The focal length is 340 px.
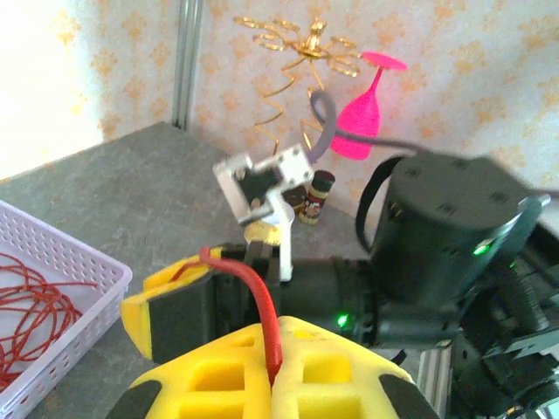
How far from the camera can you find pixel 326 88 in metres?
0.690

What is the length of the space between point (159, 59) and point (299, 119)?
13.07 inches

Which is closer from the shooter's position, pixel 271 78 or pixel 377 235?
pixel 377 235

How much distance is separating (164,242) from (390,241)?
444 millimetres

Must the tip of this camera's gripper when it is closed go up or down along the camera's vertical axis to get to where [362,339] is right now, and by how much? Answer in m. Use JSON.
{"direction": "down", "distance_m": 0.041}

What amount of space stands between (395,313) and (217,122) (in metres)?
0.752

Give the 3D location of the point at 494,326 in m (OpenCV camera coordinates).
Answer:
(0.126, 0.067, 0.196)

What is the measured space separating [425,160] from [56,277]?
46.3 centimetres

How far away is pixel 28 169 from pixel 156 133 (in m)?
0.272

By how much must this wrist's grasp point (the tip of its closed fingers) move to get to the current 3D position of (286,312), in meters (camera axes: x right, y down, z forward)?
(0.005, 0.023, 0.102)

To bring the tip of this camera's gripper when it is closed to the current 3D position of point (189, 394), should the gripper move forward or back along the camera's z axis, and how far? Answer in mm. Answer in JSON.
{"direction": "back", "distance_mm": 35}

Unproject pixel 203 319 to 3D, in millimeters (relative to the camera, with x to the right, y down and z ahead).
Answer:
(-38, 58, 183)

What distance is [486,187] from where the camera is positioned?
158 millimetres

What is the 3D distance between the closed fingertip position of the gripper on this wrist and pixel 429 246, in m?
0.092

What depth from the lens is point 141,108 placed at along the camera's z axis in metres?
0.772

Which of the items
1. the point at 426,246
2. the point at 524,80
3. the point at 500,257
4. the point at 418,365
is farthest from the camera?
the point at 524,80

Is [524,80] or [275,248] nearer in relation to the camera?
[275,248]

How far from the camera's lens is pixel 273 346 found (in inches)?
2.87

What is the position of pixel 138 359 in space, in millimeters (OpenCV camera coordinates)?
(-160, 174, 398)

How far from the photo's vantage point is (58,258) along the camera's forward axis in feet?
1.402

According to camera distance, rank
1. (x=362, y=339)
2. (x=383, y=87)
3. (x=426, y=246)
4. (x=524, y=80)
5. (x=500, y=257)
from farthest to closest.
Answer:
(x=383, y=87), (x=524, y=80), (x=362, y=339), (x=500, y=257), (x=426, y=246)

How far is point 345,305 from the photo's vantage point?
19.5 centimetres

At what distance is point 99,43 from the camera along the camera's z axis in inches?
23.83

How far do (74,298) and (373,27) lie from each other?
633 millimetres

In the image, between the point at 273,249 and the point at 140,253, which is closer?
the point at 273,249

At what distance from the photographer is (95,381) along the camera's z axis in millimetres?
369

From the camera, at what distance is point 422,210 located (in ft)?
0.483
